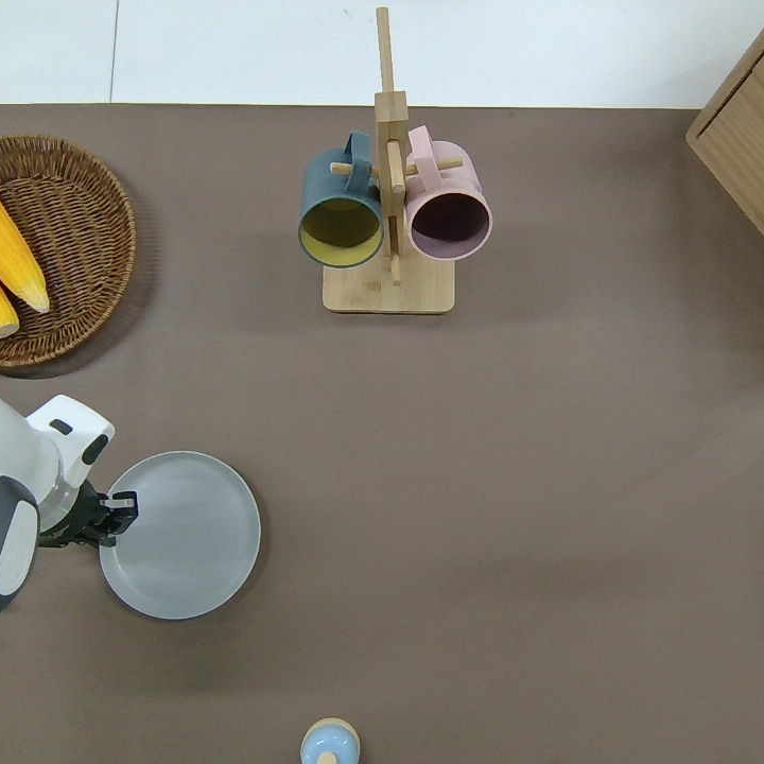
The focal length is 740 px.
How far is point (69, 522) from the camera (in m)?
0.687
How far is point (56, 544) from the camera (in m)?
0.782
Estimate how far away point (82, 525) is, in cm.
70.7
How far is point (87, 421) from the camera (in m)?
0.676
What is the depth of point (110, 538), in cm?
81.6
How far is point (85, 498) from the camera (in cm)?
70.0
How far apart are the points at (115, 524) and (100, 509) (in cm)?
6.3
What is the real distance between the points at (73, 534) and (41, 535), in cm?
3.1
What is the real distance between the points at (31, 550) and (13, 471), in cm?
6.2
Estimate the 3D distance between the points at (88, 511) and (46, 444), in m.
0.107
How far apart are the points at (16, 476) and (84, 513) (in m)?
0.141
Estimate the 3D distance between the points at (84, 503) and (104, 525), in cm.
9.3
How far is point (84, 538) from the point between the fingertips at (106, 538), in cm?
5.1
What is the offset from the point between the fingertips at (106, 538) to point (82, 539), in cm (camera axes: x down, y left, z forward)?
-1.0, 0.3, -5.4
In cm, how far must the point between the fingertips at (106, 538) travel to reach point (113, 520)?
6.0
